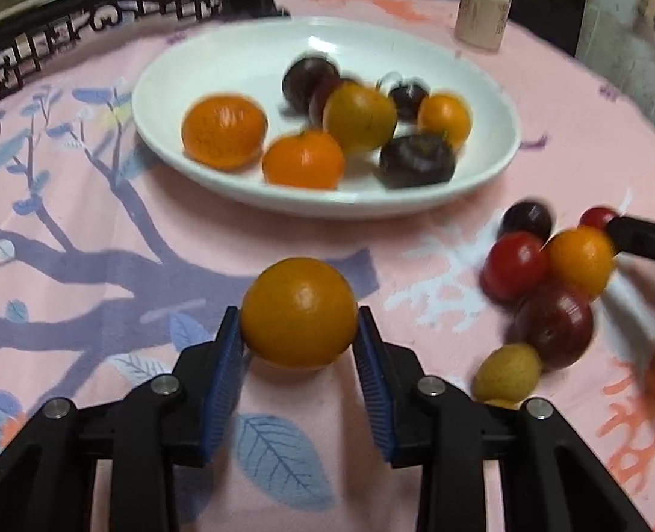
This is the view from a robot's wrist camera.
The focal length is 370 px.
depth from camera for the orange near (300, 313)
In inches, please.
4 inches
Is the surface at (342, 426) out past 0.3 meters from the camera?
nope
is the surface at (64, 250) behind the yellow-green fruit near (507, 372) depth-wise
yep
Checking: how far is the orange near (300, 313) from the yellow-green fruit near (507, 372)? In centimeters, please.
8 centimeters
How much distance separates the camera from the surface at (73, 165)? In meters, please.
0.19 meters
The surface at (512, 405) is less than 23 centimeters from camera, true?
yep
